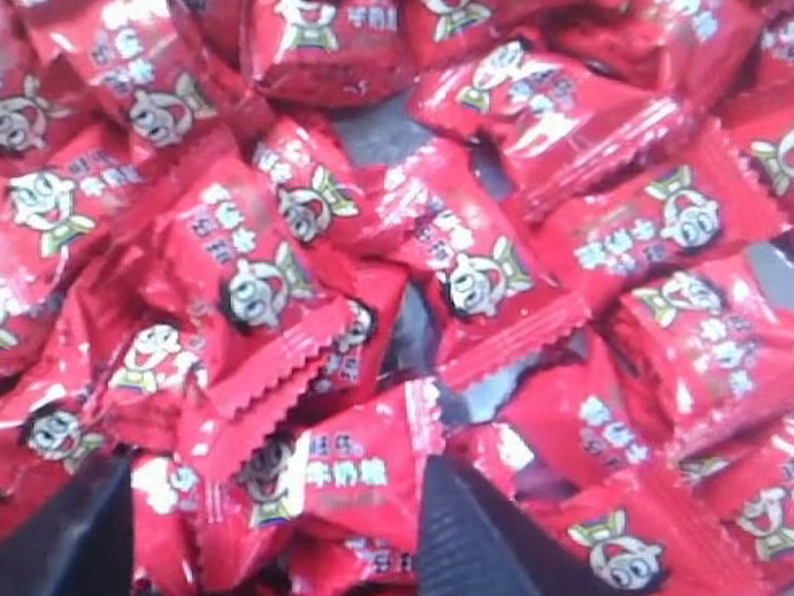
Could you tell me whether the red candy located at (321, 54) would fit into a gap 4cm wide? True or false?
True
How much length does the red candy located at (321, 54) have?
I make the red candy located at (321, 54) about 3.0cm.
